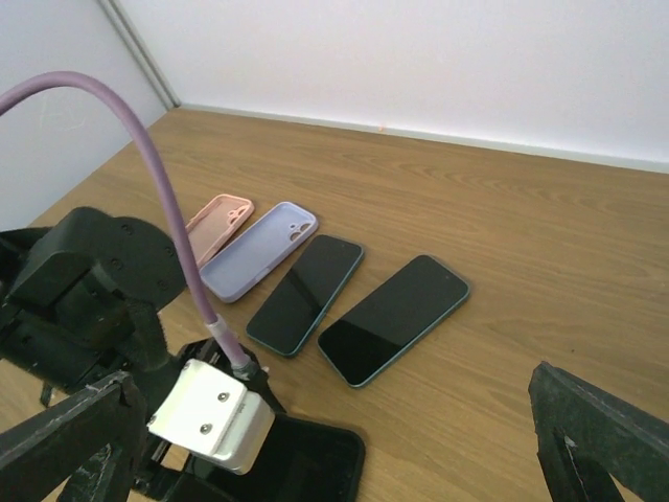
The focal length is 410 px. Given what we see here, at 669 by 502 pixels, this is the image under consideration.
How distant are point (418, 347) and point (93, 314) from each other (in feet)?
0.860

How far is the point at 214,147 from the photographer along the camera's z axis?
0.721 metres

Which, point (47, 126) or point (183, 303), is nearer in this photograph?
point (183, 303)

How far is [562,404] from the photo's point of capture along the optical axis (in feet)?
0.269

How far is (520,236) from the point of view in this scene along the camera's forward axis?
0.418 m

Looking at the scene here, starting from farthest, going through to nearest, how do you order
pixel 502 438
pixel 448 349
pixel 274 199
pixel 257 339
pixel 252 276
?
pixel 274 199 > pixel 252 276 > pixel 257 339 > pixel 448 349 > pixel 502 438

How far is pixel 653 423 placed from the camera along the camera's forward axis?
0.066 metres

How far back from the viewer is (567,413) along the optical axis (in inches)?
3.16

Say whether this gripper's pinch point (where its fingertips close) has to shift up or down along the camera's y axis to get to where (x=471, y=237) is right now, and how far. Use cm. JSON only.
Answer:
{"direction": "up", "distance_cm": 4.9}

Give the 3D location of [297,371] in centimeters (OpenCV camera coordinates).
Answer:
(-3.7, 11.3, 38.9)

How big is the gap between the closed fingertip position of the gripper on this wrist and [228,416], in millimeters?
166

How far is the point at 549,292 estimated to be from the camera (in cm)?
37.1

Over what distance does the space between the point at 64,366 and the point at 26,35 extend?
748 mm

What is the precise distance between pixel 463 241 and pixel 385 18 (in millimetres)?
294

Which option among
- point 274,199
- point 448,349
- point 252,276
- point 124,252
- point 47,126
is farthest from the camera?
point 47,126

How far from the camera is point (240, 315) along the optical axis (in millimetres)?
455

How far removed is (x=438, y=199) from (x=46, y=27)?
0.758 meters

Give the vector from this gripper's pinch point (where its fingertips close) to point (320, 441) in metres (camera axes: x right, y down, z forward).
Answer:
(-0.013, 0.121, 0.236)

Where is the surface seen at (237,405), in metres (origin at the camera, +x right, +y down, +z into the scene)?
(-0.058, 0.090, 0.241)

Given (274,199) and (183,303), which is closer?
(183,303)

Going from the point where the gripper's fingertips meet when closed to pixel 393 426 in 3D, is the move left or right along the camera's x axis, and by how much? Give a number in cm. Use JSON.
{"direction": "right", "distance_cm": 4.6}

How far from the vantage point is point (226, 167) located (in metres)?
0.664

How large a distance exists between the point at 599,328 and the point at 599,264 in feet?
0.226

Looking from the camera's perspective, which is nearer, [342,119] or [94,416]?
[94,416]

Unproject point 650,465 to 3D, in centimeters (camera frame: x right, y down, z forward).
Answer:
(4.7, 3.2, 6.0)

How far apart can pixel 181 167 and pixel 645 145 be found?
0.665 m

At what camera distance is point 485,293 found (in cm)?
38.8
